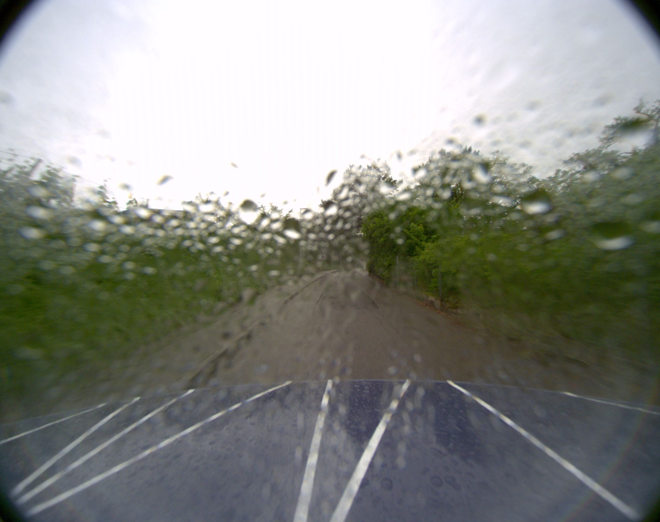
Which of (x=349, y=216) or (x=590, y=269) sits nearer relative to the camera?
(x=590, y=269)

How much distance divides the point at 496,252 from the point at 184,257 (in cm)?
996

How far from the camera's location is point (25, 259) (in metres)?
4.36

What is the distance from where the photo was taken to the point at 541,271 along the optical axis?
3.72 metres

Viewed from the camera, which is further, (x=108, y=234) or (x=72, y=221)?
(x=108, y=234)

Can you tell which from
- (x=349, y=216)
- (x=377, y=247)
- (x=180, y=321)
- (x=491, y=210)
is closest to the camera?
(x=180, y=321)

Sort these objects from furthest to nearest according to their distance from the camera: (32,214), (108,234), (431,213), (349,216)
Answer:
(349,216), (431,213), (108,234), (32,214)

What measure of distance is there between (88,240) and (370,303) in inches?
330

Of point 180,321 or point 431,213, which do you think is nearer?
point 180,321

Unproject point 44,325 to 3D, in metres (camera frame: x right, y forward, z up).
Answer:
(-4.13, 3.35, -0.89)

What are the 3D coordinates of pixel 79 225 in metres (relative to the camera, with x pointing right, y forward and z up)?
(-6.53, 6.01, 0.98)

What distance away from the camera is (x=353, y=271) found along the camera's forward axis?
110 feet

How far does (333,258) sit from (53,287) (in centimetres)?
3996

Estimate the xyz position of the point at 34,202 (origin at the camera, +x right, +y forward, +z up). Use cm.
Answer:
(-716, 559, 147)

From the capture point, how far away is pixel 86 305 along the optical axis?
408 centimetres

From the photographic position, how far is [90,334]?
3.57 metres

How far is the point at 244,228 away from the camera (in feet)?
101

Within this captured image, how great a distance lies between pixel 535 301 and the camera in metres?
4.03

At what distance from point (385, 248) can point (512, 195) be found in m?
11.0

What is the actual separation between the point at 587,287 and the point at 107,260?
32.1 feet

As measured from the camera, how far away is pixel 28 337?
2.94m

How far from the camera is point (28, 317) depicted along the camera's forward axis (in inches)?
137

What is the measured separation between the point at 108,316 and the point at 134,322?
0.81 meters
